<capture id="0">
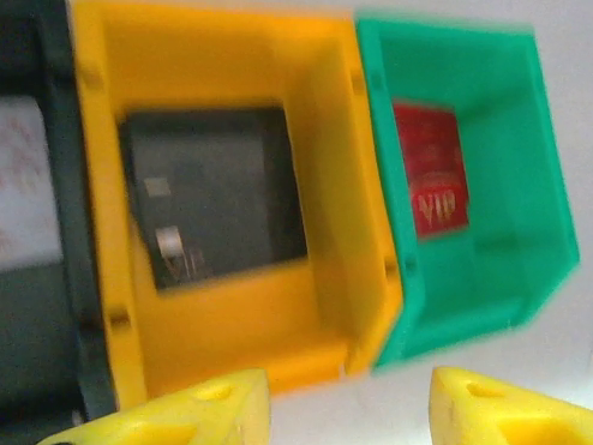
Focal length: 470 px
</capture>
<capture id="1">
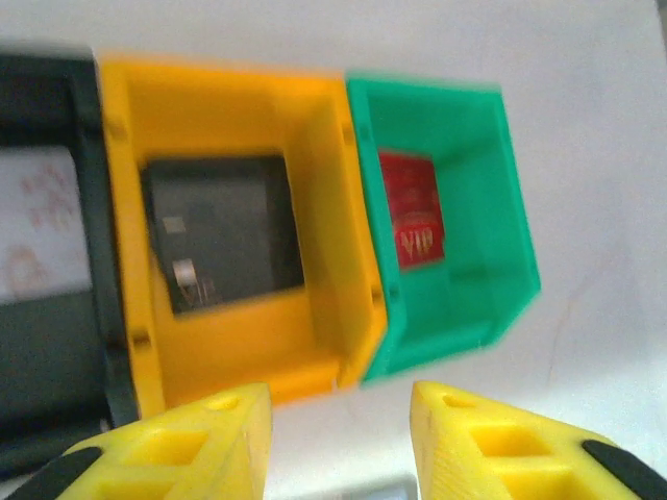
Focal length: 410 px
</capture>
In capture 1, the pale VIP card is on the left.
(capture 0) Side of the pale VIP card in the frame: left.
